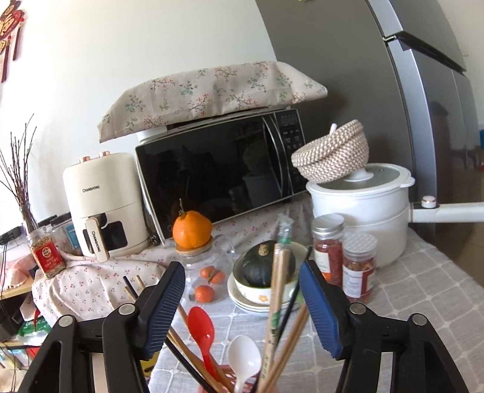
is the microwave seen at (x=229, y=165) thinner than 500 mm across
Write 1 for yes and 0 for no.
1
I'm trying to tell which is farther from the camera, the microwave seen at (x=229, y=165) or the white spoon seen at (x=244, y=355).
Between the microwave seen at (x=229, y=165) and the white spoon seen at (x=244, y=355), the more distant from the lens is the microwave.
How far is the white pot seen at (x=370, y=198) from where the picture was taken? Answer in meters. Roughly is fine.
Looking through the camera, the white pot seen at (x=370, y=198) is about 0.33 m away.
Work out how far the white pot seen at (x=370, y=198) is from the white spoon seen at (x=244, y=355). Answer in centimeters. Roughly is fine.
As the crow flies, the white pot seen at (x=370, y=198) to the white spoon seen at (x=244, y=355) is 32 cm.
